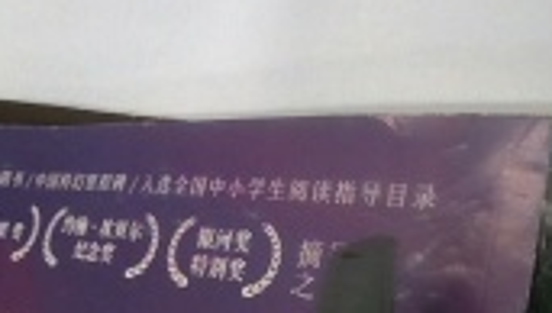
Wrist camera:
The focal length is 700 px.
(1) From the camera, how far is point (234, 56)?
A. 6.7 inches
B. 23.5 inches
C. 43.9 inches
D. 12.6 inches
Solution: A. 6.7 inches
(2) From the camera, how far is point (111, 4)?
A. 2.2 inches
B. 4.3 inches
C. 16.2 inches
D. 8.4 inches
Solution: D. 8.4 inches
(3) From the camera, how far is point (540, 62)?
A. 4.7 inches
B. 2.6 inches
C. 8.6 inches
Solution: A. 4.7 inches
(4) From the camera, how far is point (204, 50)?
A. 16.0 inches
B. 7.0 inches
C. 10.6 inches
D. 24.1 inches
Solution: B. 7.0 inches
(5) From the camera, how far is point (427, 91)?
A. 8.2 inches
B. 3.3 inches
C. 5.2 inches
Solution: C. 5.2 inches
